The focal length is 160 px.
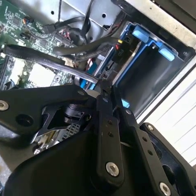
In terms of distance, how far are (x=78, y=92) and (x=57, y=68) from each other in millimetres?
52

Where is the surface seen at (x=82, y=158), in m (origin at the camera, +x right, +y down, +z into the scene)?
(-0.007, 0.027, 0.071)

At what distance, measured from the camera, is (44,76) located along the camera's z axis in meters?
0.329

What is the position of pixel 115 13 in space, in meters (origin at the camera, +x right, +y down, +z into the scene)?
(0.022, -0.104, 0.198)

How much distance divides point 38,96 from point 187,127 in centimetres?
38.3

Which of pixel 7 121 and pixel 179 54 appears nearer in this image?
pixel 7 121

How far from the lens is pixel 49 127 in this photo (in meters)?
0.096

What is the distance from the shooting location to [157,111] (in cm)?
36.6

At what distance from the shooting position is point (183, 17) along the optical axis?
13.0cm

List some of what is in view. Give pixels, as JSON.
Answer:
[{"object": "flat black cable", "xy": [45, 59]}]

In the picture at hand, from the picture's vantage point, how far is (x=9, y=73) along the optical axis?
34.3cm

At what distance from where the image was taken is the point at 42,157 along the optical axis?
0.063 m

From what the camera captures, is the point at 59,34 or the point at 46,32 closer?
the point at 46,32

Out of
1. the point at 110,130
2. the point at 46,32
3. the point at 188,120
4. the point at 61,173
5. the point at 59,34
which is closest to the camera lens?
the point at 61,173

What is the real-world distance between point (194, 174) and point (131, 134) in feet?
0.125

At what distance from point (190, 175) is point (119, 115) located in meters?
0.056

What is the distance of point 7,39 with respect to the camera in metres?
0.310

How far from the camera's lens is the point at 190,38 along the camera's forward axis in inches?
5.39
